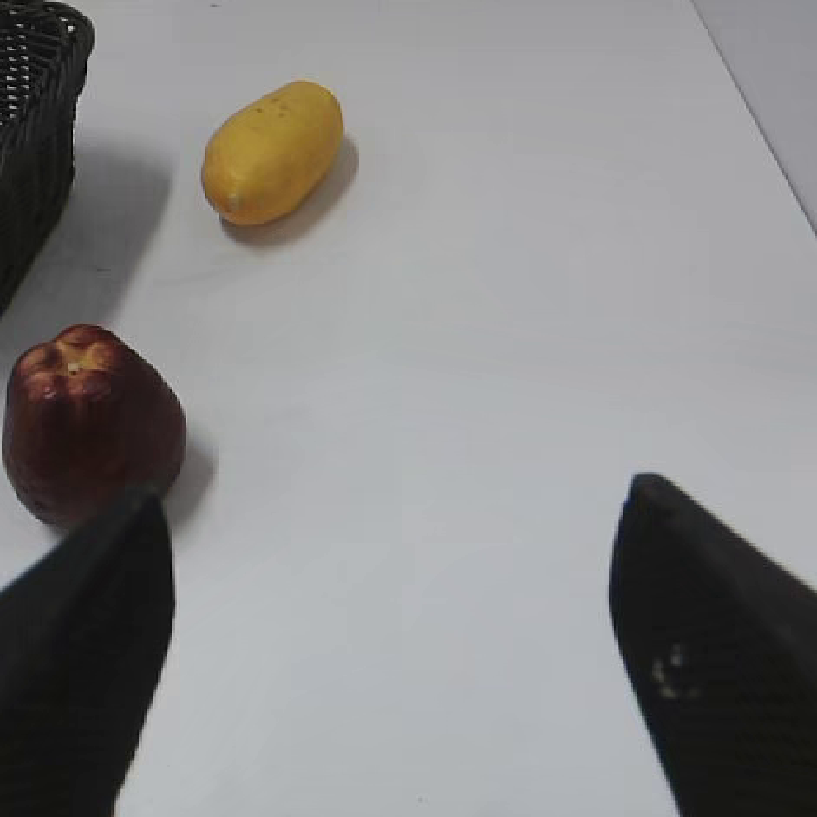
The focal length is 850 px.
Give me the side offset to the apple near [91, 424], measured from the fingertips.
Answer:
11.4 centimetres left.
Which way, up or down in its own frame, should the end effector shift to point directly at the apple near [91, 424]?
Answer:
Down.
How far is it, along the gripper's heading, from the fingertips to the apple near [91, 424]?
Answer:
About 19.2 centimetres.
